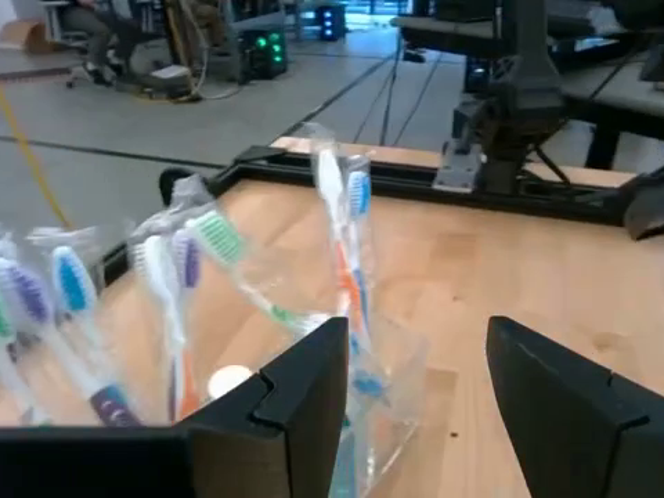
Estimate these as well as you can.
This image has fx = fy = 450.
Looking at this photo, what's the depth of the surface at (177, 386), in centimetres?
21.5 centimetres

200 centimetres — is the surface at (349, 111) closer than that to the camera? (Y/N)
N

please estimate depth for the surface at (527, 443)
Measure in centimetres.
8.1 centimetres

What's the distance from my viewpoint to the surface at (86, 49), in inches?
173.2 inches

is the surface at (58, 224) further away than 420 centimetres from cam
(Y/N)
N

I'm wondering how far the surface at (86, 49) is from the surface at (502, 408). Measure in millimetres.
5245 millimetres

